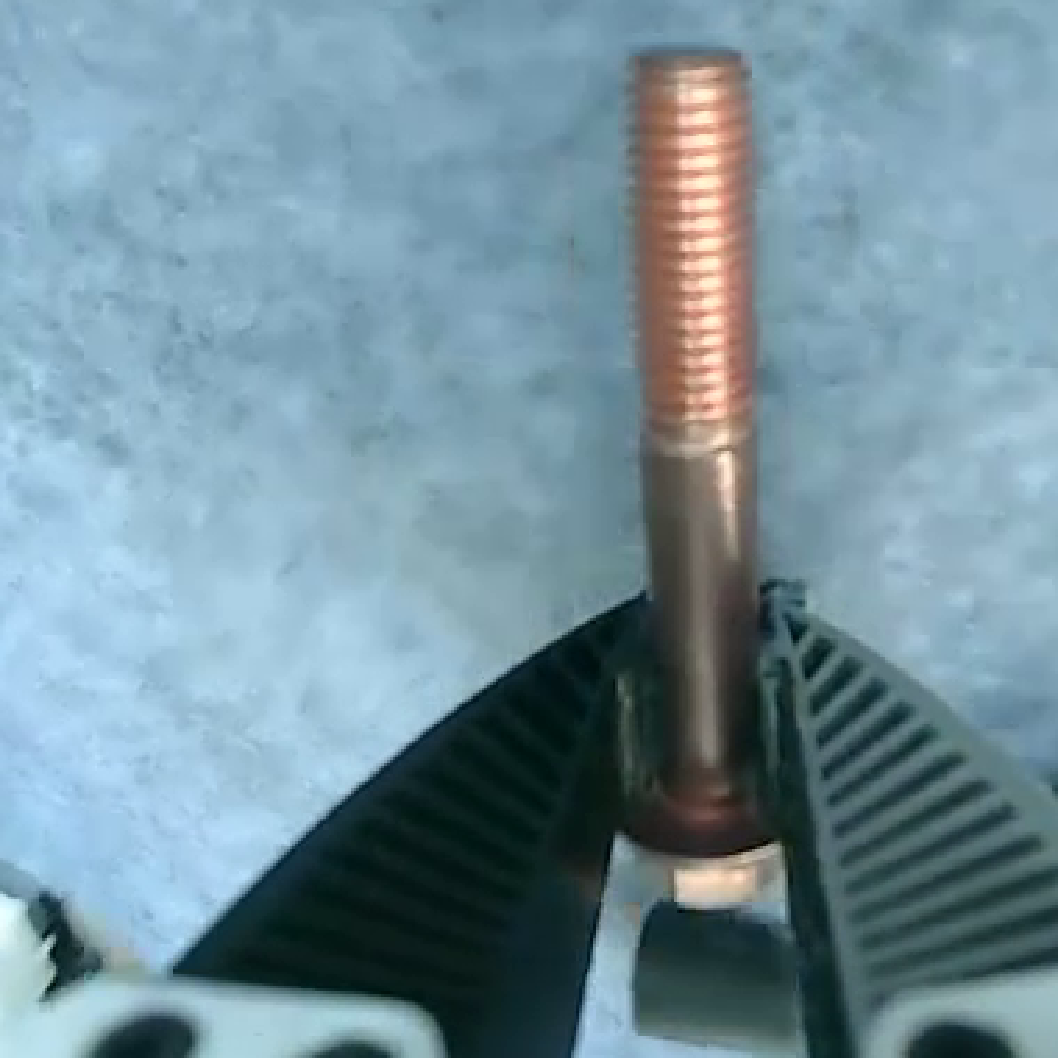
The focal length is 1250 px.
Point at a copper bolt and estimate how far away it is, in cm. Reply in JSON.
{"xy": [691, 96], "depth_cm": 9.5}
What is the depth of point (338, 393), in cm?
13.4
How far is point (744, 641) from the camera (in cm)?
11.6
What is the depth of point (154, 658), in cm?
17.0
